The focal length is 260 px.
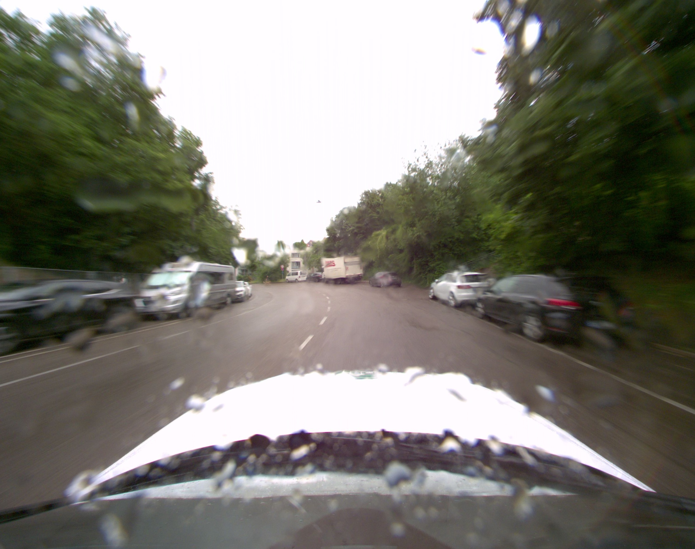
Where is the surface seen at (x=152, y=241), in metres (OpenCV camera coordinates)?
(-10.91, -1.70, 14.21)

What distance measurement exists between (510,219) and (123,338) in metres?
15.1

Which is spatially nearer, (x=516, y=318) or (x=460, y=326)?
(x=516, y=318)

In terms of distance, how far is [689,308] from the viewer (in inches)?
244

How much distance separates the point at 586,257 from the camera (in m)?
11.5

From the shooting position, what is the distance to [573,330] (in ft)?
16.7

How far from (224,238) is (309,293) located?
9997 millimetres

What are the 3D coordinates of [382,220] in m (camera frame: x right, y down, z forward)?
(4.69, -7.96, 40.24)

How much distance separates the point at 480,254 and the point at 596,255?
9883 mm

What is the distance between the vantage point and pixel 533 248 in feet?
43.4

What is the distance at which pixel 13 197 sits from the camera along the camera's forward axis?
9.80 m

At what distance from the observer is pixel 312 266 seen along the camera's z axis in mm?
74439

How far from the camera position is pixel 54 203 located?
10.3 meters

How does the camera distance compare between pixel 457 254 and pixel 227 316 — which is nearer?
pixel 227 316

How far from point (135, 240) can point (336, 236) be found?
5239 centimetres

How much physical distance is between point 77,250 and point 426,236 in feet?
71.3

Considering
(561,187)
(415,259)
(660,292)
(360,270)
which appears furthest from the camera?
(360,270)

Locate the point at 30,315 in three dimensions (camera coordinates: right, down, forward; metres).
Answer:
(-7.21, 0.94, 5.83)

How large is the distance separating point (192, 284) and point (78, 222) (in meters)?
5.65

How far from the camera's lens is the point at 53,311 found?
20.3 ft

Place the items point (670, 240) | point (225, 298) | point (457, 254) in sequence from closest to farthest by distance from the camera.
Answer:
1. point (670, 240)
2. point (225, 298)
3. point (457, 254)

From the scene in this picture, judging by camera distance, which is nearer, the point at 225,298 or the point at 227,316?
the point at 227,316

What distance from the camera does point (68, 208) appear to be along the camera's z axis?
1049 cm
